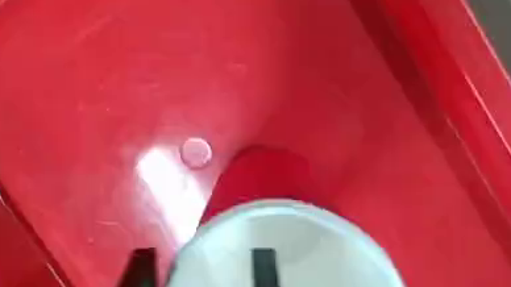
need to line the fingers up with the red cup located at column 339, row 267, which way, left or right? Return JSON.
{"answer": "right"}
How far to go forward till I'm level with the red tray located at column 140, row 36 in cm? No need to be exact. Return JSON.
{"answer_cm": 9}
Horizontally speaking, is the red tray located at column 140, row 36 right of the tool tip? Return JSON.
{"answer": false}
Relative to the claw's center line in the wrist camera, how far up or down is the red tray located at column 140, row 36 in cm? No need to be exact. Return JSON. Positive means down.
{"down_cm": -7}
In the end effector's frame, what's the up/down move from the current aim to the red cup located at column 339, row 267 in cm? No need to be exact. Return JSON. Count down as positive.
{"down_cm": -1}
